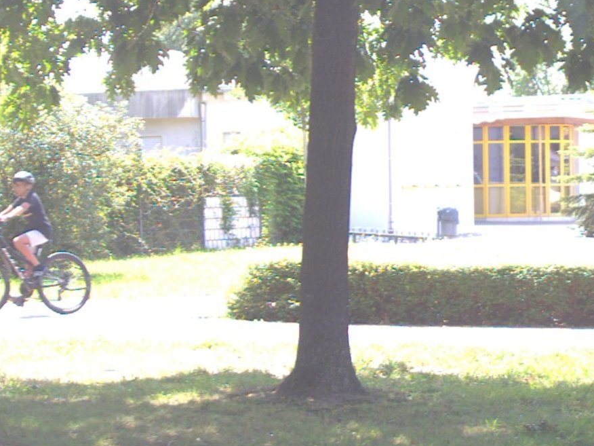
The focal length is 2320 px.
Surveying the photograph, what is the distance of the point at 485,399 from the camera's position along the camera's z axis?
51.6 ft

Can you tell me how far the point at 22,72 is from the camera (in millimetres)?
17766

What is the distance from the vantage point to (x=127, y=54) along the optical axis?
61.1 ft

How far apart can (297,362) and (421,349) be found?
130 cm

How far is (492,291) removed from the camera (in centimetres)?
2340

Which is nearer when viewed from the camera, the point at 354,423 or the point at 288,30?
the point at 354,423

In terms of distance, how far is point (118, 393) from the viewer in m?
16.1

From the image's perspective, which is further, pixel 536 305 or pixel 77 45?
pixel 536 305

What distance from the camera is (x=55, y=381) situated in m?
17.4

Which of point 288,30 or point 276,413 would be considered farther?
point 288,30

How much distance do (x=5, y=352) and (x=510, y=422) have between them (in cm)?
622

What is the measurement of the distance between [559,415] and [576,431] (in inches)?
41.2

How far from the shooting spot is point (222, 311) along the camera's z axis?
25.0 metres

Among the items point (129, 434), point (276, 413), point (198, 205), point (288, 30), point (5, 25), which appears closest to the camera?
point (129, 434)

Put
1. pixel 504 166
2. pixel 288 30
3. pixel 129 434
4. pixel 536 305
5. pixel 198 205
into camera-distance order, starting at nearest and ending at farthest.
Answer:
pixel 129 434 < pixel 288 30 < pixel 536 305 < pixel 198 205 < pixel 504 166

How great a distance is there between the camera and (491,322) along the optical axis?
23.5 metres

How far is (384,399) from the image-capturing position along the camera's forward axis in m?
15.5

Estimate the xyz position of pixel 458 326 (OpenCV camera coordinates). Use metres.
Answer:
(1.60, 1.02, 22.96)

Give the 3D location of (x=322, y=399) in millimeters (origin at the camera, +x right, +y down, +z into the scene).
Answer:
(169, 1163, 15381)

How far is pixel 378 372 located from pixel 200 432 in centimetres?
449

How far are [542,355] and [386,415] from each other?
16.1 ft

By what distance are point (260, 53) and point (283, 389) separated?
2.86m

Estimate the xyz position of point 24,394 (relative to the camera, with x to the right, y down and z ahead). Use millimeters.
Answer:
(-1904, 1189, 16229)
